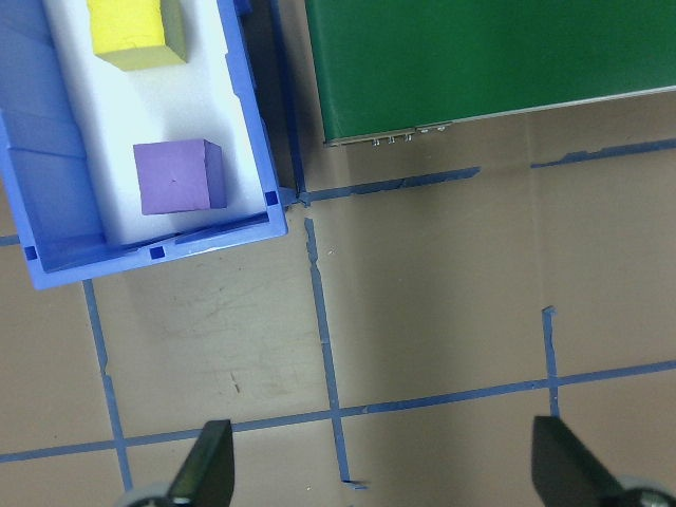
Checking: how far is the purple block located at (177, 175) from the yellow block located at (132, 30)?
Looks like 4.9 in.
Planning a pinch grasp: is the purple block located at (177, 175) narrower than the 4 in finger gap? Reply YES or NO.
YES
